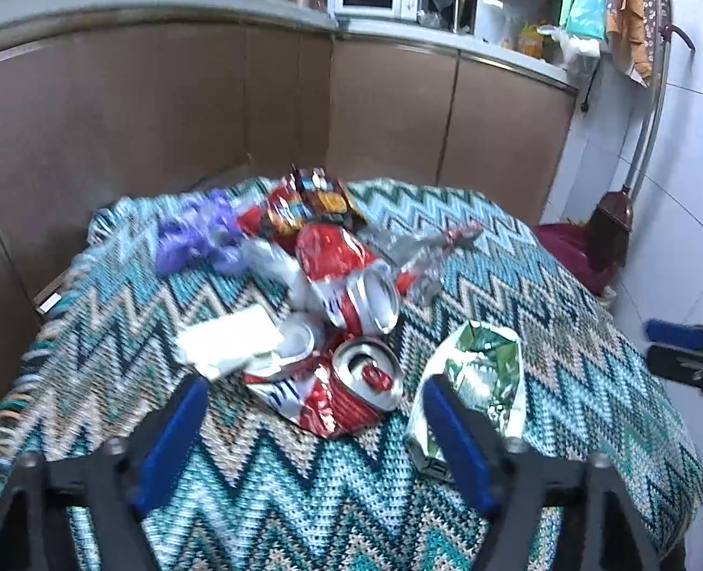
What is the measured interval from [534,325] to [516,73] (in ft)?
3.44

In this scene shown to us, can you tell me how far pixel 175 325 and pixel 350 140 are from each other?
3.783ft

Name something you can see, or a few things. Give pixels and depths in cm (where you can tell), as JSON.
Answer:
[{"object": "snack packet", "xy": [315, 204], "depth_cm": 30.3}, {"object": "zigzag cloth", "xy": [310, 508], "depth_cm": 15.6}, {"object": "white tissue", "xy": [233, 339], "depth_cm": 22.5}, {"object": "purple plastic bag", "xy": [195, 236], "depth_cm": 28.2}, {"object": "broom", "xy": [613, 214]}, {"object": "green-and-white wrapper", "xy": [477, 372], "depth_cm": 22.6}]

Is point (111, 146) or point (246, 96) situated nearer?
point (111, 146)

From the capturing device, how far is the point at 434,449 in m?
0.17

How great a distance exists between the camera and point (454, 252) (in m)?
0.38

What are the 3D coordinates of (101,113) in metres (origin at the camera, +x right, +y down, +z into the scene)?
(-0.314, -0.225, 0.295)

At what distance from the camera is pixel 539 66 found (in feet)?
2.71

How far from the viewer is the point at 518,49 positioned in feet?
3.74

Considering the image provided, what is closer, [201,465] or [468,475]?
[468,475]

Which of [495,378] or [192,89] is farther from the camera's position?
[192,89]

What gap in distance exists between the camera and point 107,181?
0.35m

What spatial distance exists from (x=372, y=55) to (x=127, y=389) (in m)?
1.22

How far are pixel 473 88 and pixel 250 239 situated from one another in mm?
1090

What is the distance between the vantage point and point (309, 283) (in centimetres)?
22.4

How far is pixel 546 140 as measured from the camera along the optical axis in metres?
1.00

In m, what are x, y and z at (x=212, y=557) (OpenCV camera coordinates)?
(-0.069, 0.146, 0.121)

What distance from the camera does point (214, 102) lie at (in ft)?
1.71
